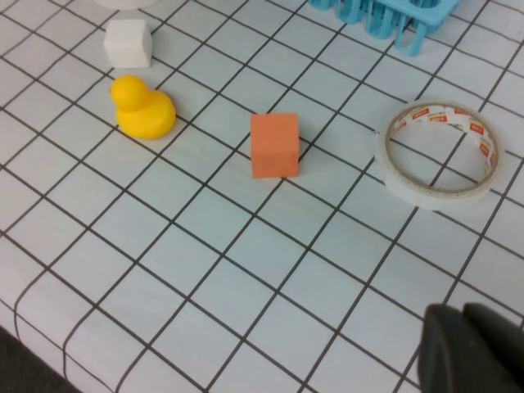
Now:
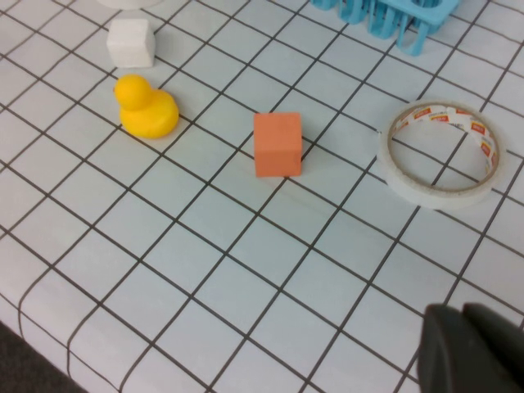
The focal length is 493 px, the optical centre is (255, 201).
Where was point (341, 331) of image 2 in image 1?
[338, 333]
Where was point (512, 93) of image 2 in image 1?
[511, 93]
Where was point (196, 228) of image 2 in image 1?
[193, 229]
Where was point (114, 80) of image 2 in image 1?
[110, 81]
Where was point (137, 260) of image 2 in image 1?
[134, 262]
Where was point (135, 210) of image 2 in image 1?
[131, 212]
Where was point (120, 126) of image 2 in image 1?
[117, 127]
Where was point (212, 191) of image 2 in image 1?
[209, 193]
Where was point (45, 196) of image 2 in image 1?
[41, 197]
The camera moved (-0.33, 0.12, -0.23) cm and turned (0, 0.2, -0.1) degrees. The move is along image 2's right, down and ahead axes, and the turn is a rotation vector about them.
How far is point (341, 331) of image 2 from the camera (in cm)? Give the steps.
In image 1: (338, 333)
Lens distortion: small
Corrected for the turn = (338, 333) rotated by (0, -0.2, 0.1) degrees = (336, 333)
Shift in x = 336 - 341 = -5 px, too small to triangulate
Depth ≈ 33.5 cm
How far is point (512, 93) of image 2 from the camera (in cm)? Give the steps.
In image 1: (511, 93)
Lens distortion: small
Corrected for the turn = (511, 93) rotated by (0, -0.2, 0.1) degrees = (509, 94)
Shift in x = 509 - 512 = -3 px, too small to triangulate
Depth ≈ 43.2 cm
